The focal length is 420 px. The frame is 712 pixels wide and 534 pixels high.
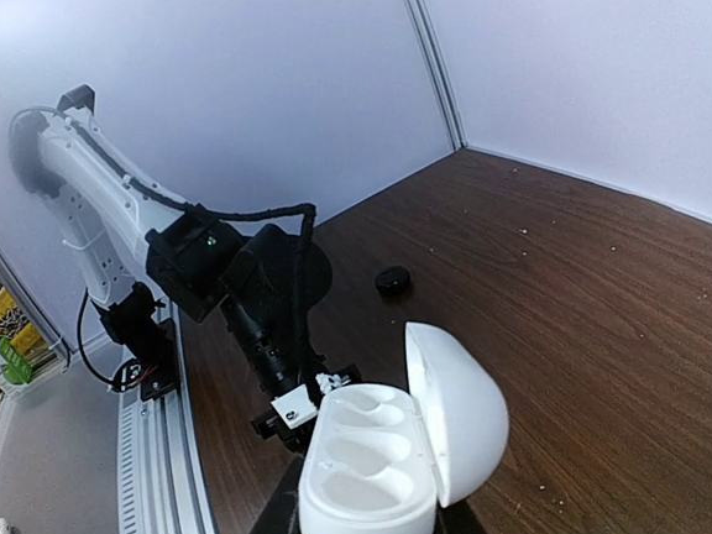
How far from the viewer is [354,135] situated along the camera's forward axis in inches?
33.84

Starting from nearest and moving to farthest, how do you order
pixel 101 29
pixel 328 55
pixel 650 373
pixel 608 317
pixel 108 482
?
pixel 650 373 < pixel 608 317 < pixel 108 482 < pixel 101 29 < pixel 328 55

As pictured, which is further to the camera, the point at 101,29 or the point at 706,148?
the point at 101,29

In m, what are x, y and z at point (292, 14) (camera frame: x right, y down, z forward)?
(-0.125, -0.491, 0.709)

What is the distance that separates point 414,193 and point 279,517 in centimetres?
76.8

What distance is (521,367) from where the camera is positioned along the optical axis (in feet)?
1.295

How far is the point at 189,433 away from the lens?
47.6 centimetres

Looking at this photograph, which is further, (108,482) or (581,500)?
(108,482)

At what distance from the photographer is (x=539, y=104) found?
2.182 ft

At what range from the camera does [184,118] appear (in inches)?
27.58

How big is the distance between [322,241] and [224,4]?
1.615 feet

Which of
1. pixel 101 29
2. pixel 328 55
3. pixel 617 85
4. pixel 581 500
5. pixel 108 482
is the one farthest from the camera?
pixel 328 55

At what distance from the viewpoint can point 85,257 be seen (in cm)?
49.5

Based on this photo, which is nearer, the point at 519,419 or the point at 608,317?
the point at 519,419

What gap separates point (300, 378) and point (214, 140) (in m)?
0.569

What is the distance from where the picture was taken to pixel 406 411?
0.089m

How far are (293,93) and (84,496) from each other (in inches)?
30.55

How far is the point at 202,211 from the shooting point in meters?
0.363

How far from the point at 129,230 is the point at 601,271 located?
0.516 meters

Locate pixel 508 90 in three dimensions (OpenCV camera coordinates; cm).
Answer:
(29.3, -33.6, 72.0)

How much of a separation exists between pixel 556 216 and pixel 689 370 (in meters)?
0.325

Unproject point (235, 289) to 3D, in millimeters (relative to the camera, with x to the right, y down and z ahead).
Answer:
(-98, 19, 332)

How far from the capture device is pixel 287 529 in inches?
2.53
